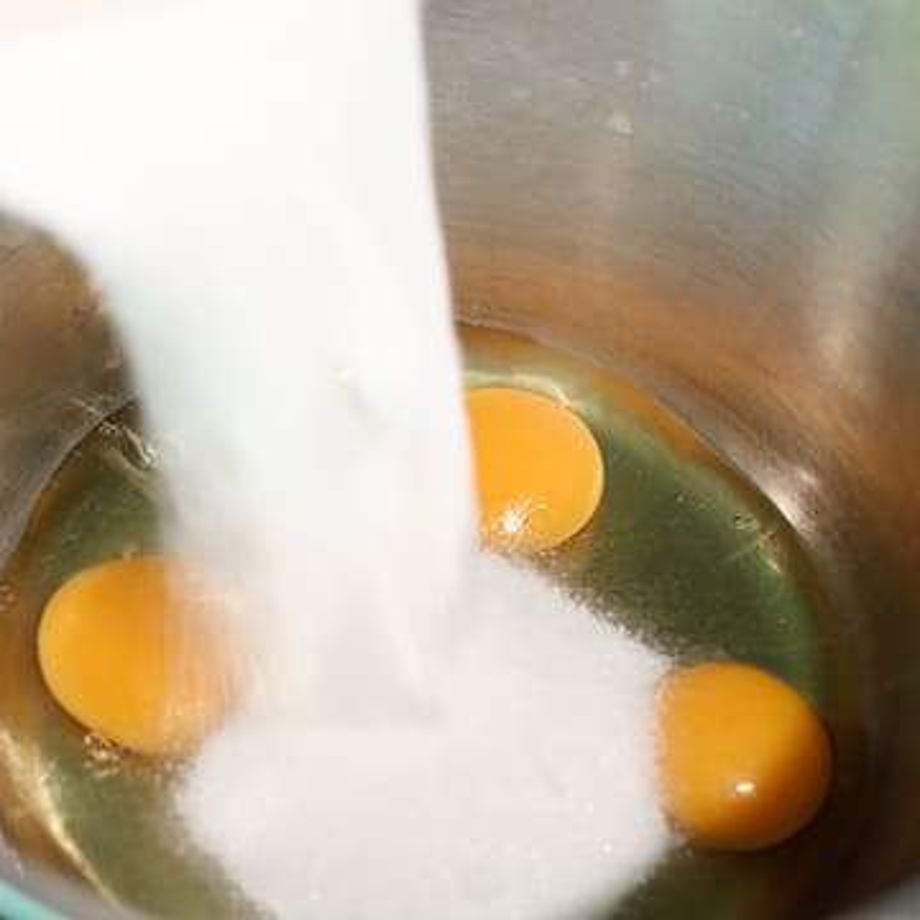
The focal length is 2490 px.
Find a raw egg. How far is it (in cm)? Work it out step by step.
Position in the image: (136, 655)
Edge pixels: (72, 578), (203, 737)
Size in the image = √((203 - 72)² + (737 - 578)²) = 206 px
Actual size ≈ 3.9 cm
Depth = focal length · actual size / size in the image = 2490 · 3.9 / 206 = 47.1 cm
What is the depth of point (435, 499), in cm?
46.2
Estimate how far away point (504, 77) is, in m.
0.49
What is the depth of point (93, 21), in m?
0.39
